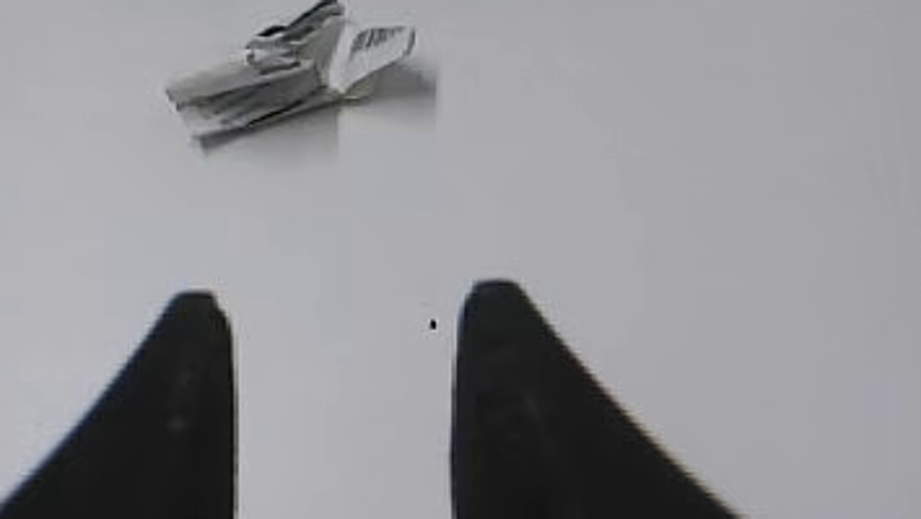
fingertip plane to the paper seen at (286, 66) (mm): 278
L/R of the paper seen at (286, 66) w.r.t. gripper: left
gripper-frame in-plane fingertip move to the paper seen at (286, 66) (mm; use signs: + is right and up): (-14, -77)
